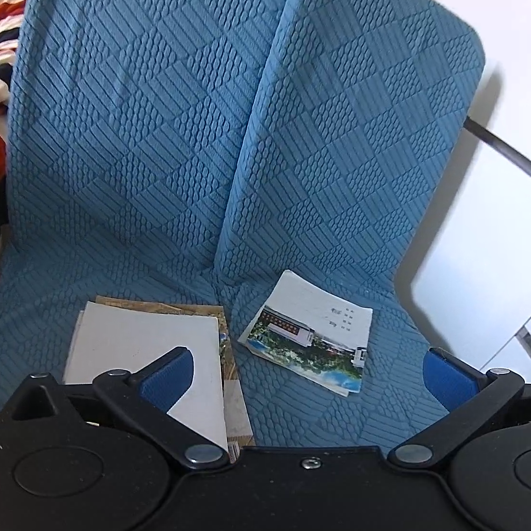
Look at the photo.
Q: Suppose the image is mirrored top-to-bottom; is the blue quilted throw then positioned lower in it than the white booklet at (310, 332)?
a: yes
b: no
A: a
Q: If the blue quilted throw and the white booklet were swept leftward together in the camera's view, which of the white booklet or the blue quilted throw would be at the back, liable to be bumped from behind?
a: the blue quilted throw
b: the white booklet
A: b
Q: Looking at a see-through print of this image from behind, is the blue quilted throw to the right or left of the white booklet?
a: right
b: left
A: a
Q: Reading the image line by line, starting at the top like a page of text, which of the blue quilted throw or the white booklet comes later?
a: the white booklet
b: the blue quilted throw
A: a
